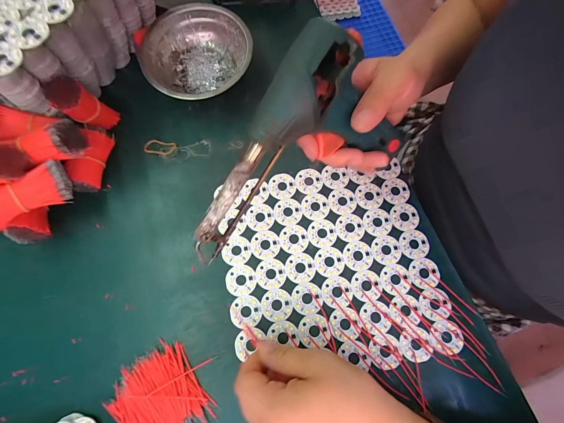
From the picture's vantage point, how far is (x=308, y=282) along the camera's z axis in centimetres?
28.8

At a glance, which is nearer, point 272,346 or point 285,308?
point 272,346

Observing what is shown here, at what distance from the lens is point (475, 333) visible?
0.274 m

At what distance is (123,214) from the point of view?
31.1cm

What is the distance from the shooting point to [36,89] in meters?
0.283

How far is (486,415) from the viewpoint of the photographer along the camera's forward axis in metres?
0.255

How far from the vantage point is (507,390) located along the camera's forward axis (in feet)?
0.837

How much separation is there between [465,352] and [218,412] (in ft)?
0.768

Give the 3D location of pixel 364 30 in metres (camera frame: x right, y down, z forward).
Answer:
(0.292, -0.638, 1.004)

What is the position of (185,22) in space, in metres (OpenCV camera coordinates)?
(-0.120, -0.233, 0.351)

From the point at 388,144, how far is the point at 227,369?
25.6 centimetres

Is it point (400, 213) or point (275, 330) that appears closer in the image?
point (275, 330)

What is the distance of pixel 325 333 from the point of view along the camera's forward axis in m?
0.273

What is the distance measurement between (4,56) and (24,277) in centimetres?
20.3

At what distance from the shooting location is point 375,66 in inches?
8.76

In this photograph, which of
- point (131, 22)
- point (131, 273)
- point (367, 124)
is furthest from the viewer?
point (131, 22)

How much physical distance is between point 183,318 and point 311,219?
0.163 m

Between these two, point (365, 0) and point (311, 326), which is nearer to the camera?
point (311, 326)

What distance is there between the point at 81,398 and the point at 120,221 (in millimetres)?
166

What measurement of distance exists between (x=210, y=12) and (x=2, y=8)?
195 millimetres

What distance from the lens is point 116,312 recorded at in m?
0.278

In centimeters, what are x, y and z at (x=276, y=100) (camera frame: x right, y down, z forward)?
(-0.4, -7.5, 19.3)

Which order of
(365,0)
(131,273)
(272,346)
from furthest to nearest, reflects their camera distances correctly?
(365,0) > (131,273) > (272,346)
